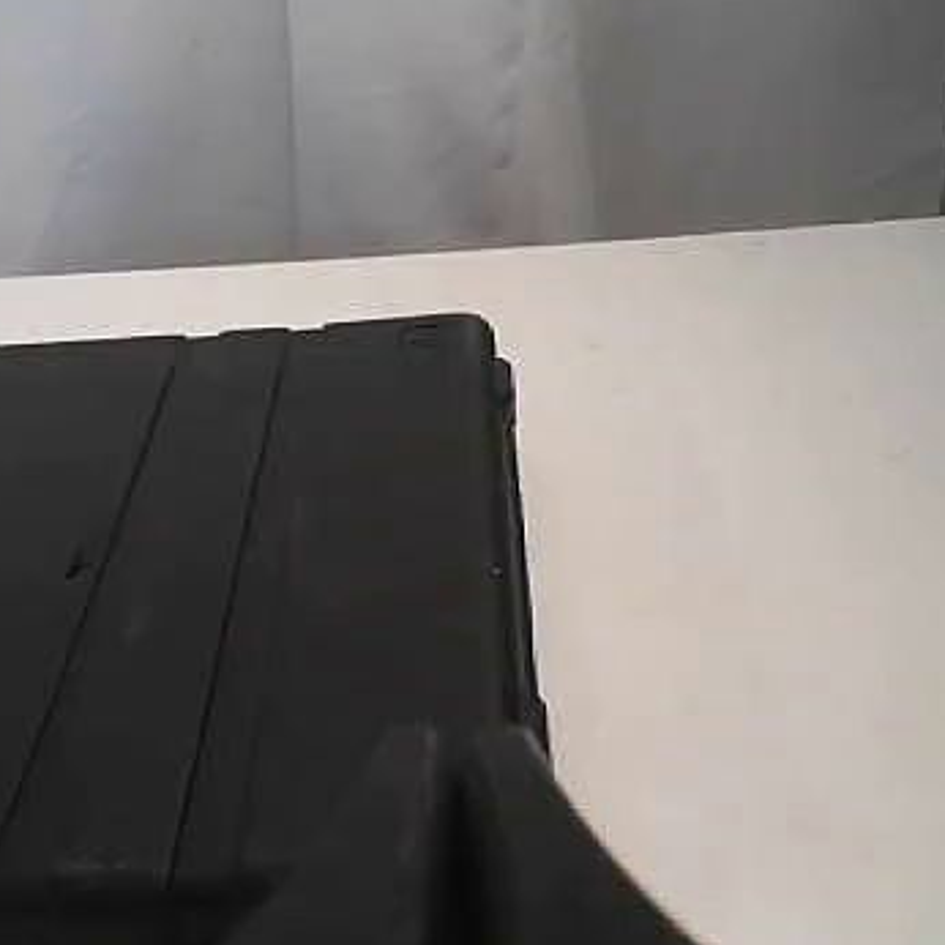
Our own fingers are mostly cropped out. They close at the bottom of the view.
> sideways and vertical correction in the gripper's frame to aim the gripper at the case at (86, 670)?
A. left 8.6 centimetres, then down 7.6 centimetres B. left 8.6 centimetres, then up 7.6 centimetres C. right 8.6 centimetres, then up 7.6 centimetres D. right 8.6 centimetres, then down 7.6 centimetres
A. left 8.6 centimetres, then down 7.6 centimetres
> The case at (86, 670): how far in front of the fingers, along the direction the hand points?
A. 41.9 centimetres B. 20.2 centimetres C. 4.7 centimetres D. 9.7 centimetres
B. 20.2 centimetres
